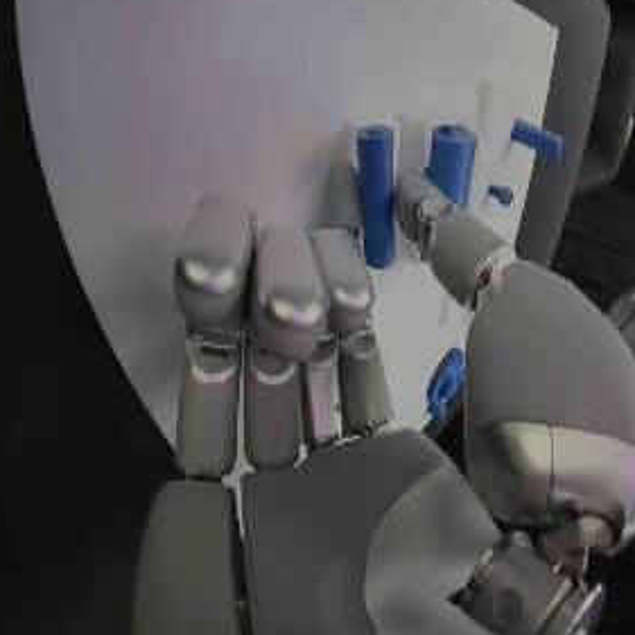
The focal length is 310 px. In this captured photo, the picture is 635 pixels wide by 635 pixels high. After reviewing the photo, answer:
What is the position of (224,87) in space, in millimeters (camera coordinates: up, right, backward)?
(59, -34, -89)

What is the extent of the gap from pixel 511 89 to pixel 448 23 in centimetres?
10.0

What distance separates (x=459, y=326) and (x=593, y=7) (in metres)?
0.451

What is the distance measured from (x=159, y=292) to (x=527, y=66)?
0.978 ft

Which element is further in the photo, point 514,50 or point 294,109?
point 514,50

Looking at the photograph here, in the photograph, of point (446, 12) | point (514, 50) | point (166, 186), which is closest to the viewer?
point (166, 186)

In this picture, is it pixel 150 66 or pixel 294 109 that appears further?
pixel 294 109

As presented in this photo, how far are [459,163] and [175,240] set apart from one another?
12.9 cm

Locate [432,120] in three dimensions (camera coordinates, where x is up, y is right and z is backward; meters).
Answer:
(0.090, 0.063, -0.148)

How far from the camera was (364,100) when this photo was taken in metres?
0.120

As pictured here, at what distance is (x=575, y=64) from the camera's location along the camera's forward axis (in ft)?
0.813

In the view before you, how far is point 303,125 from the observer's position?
0.112 meters

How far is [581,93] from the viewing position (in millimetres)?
307

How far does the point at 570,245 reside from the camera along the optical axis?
1.309 metres

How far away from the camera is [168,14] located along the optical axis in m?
0.068

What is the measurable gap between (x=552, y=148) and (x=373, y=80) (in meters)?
0.162

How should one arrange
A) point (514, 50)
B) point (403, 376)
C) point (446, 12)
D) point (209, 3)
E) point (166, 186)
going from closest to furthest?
point (209, 3) < point (166, 186) < point (446, 12) < point (514, 50) < point (403, 376)

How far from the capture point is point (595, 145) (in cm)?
81.4

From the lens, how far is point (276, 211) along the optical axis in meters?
0.123

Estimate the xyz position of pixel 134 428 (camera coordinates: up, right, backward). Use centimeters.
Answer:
(-4.3, -8.6, -13.0)

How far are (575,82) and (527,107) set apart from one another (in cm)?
21.4

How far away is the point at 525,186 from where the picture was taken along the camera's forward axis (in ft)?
0.917

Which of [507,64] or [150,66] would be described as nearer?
[150,66]
